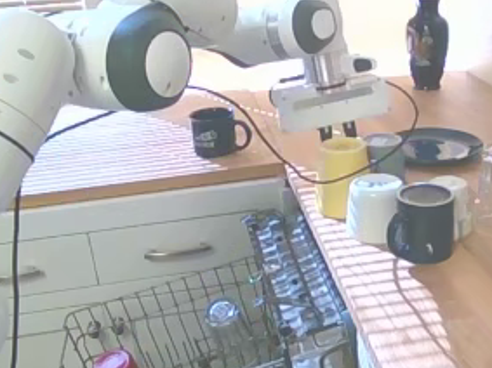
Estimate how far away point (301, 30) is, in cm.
102.7
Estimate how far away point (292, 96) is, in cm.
116.1
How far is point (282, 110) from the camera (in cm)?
116.6
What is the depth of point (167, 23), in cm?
70.7
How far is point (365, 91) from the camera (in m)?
1.17
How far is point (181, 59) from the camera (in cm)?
71.3
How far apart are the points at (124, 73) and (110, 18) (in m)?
0.07
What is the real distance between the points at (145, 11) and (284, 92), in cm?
47.0
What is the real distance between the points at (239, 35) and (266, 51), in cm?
5.2
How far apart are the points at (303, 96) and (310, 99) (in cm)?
1.4
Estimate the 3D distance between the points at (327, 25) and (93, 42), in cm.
46.1
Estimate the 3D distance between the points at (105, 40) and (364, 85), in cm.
56.8
